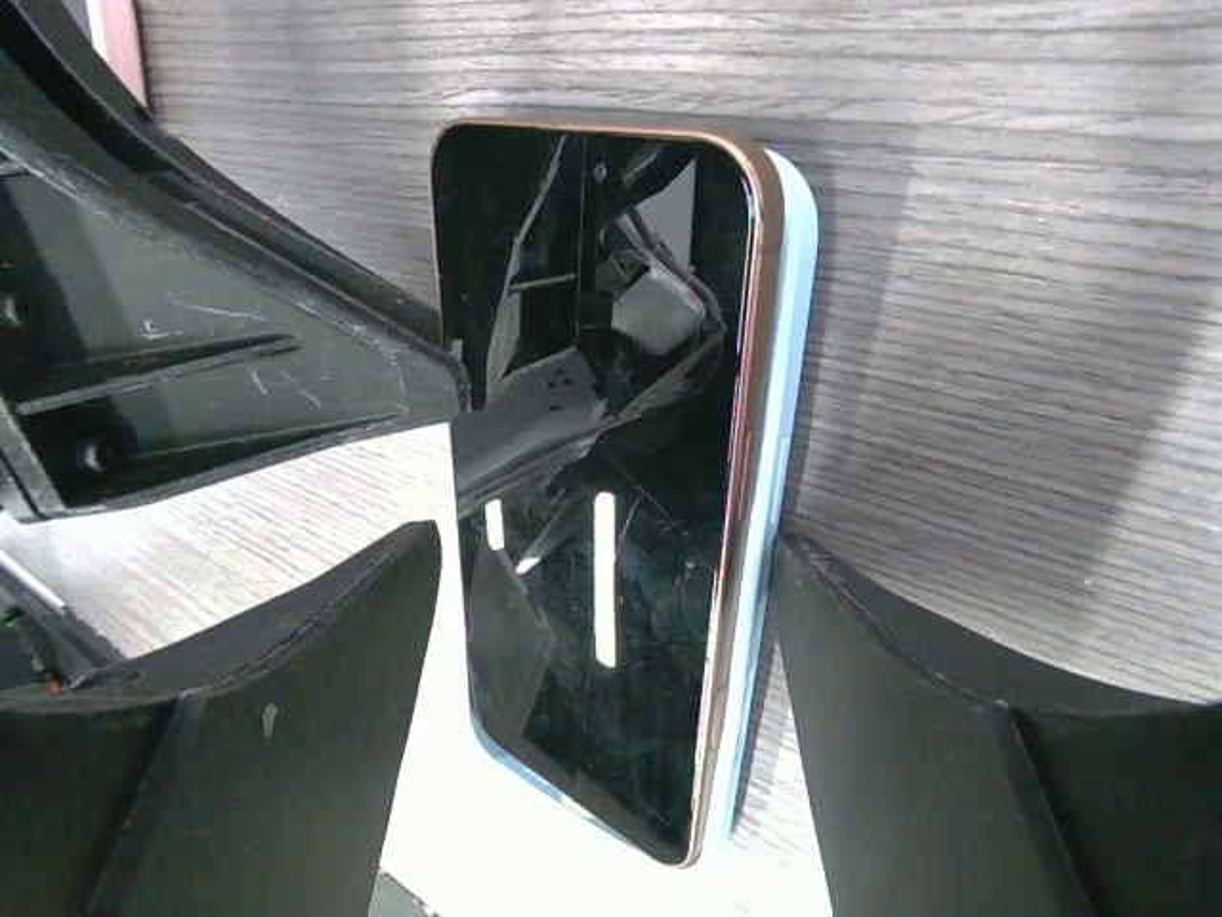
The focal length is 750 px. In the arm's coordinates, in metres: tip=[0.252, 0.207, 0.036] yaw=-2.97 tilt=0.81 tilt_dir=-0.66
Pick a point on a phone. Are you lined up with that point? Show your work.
Phone: at (611, 478)
Going straight down, the gripper lands at: (608, 543)
Gap right in the picture: about 0.001 m
Gap up in the picture: about 0.014 m
Picture right, in the arm's axes = (cos(yaw), sin(yaw)) = (cos(-2.97), sin(-2.97)) = (-0.985, -0.171)
Picture up, in the arm's axes = (-sin(yaw), cos(yaw)) = (0.171, -0.985)
Move = gap right * picture right + gap up * picture up = 0.001 * (-0.985, -0.171) + 0.014 * (0.171, -0.985) = (0.001, -0.014) m
Goal = tip + move = (0.252, 0.207) + (0.001, -0.014) = (0.253, 0.193) m
Distance to move = sqrt(0.001^2 + (-0.014)^2) = 0.014 m
Lined up (within 0.02 m)? 0.014 < 0.02, so yes
